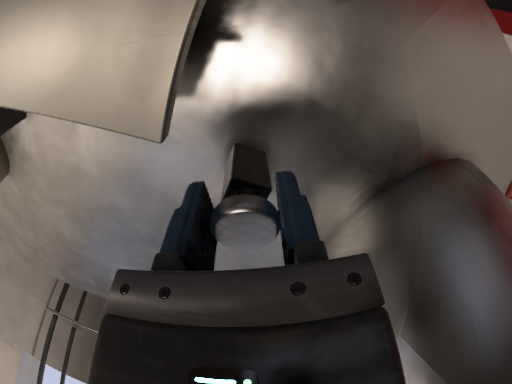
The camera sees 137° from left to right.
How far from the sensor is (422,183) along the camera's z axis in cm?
17.3

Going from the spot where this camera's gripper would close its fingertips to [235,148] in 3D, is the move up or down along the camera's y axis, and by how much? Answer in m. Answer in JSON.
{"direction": "up", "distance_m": 0.038}

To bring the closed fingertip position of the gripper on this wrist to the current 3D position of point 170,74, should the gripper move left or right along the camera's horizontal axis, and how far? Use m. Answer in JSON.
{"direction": "left", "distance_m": 0.029}

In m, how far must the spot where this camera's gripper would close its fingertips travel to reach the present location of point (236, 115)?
0.066

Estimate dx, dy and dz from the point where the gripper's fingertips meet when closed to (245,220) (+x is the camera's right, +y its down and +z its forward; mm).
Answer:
(2, 10, -21)

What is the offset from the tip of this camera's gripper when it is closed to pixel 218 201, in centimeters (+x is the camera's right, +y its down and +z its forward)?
(-3.0, 0.4, 7.5)

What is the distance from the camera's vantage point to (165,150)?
0.167m

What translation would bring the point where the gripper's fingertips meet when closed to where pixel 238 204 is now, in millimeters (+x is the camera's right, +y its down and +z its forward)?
(-2, 1, -24)

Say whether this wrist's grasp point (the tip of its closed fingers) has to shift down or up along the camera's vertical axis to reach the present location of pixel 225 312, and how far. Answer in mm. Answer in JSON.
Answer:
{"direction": "down", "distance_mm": 30}

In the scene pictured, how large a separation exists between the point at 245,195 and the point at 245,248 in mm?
36

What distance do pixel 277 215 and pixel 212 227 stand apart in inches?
1.43

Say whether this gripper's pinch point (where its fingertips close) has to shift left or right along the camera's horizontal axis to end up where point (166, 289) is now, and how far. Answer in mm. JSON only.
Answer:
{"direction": "left", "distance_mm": 23}

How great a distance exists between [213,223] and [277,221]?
35 mm

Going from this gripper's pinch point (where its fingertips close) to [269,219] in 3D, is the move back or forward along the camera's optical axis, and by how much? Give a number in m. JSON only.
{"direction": "back", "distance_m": 0.020}

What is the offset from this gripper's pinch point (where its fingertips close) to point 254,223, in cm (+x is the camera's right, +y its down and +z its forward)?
(0.6, 1.1, -1.9)

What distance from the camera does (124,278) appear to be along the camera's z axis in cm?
6.6

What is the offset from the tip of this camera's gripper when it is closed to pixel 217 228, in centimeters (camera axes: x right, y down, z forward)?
(-1.4, 1.5, -1.7)

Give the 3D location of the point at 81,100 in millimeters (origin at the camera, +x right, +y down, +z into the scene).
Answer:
(-89, -47, 76)

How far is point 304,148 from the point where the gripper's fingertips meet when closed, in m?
0.075

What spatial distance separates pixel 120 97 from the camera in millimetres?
79
